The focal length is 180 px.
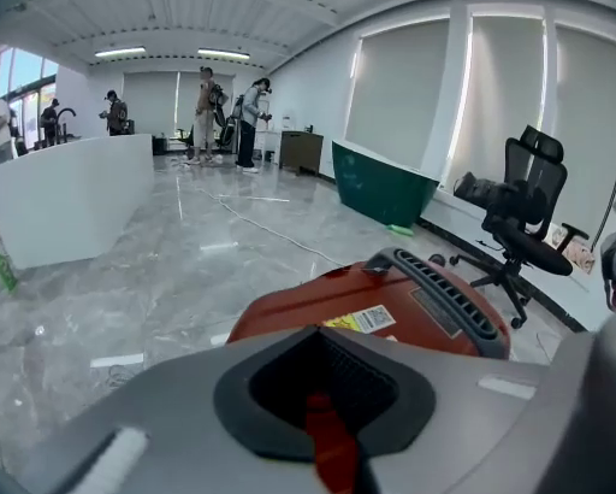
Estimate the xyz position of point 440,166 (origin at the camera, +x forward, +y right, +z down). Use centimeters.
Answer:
(151.7, 138.2, -82.4)

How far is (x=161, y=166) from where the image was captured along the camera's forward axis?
2.585m

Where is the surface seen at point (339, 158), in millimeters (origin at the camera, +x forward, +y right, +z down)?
(1718, 325, -910)

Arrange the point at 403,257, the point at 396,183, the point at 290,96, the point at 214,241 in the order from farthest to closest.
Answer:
the point at 290,96
the point at 396,183
the point at 214,241
the point at 403,257

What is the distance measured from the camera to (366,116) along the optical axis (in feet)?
7.430

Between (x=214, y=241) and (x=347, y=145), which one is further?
(x=347, y=145)

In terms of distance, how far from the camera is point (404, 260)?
0.478ft

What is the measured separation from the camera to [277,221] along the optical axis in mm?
1291

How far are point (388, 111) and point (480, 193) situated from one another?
1.646 meters

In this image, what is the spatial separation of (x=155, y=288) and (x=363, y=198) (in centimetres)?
168.4

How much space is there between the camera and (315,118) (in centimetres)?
303.4

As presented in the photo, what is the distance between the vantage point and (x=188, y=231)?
0.974 meters

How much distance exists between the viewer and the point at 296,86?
3.264m

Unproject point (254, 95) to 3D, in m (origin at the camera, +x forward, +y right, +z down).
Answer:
(2.227, -0.847, -2.323)

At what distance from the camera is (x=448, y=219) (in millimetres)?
1501

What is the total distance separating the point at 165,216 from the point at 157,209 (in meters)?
0.203

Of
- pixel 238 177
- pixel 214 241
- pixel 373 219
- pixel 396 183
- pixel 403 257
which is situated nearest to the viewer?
pixel 403 257

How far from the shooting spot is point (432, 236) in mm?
1560

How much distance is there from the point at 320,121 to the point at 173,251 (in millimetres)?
3335

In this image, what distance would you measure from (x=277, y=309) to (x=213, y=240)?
947mm

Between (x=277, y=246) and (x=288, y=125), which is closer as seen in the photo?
(x=277, y=246)

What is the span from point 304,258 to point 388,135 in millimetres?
2237

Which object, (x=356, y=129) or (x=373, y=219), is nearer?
(x=373, y=219)
